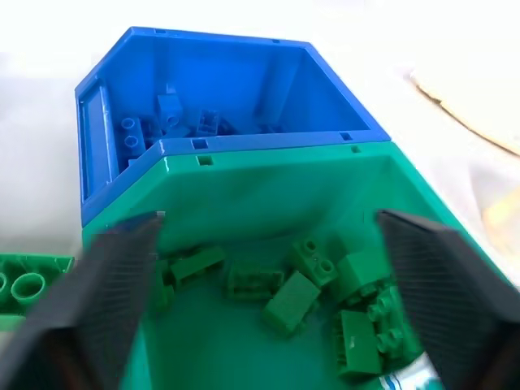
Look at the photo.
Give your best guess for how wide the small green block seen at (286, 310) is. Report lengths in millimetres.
Approximately 20 mm.
